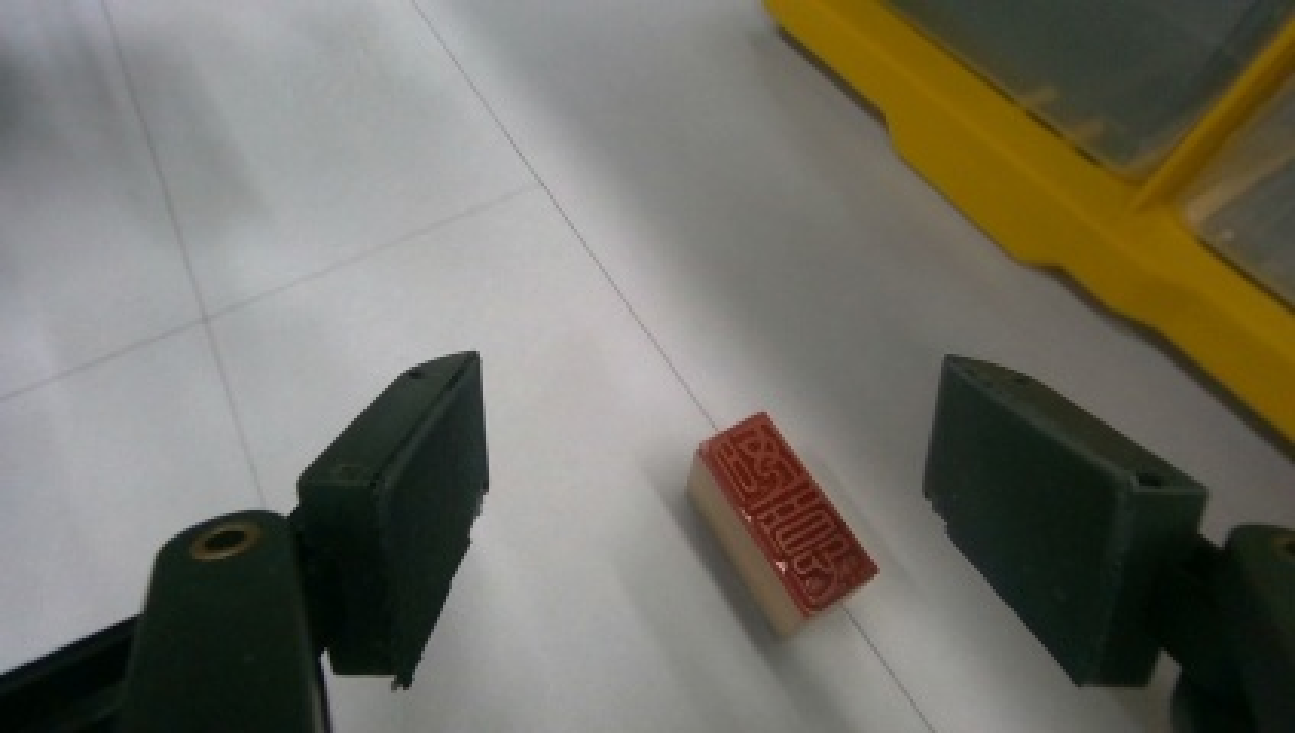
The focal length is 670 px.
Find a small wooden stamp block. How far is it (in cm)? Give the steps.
Location: (786, 520)
Edges: (716, 436), (829, 603)
Span in pixels = sqrt((829 - 716)**2 + (603 - 436)**2) = 202 px
Actual span ~ 3.4 cm
Distance from the camera = focal length * actual span / span in pixels = 670 * 3.4 / 202 = 11.3 cm
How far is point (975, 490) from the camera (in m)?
0.09
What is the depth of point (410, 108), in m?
0.20
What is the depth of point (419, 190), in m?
0.19
